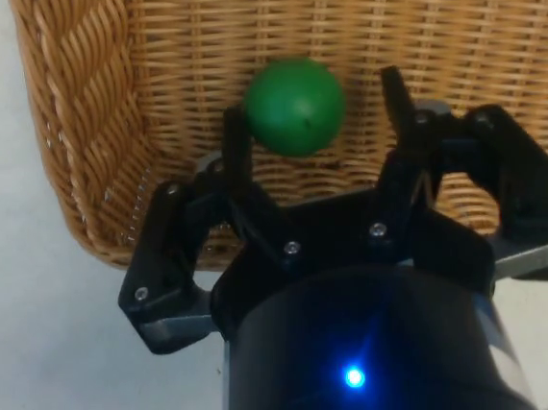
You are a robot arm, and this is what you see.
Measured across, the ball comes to 4.0cm.
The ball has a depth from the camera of 22.2cm.
